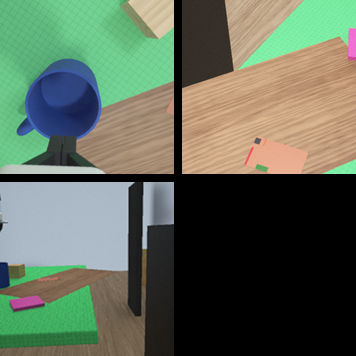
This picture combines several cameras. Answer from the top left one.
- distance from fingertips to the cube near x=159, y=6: 18.4 centimetres
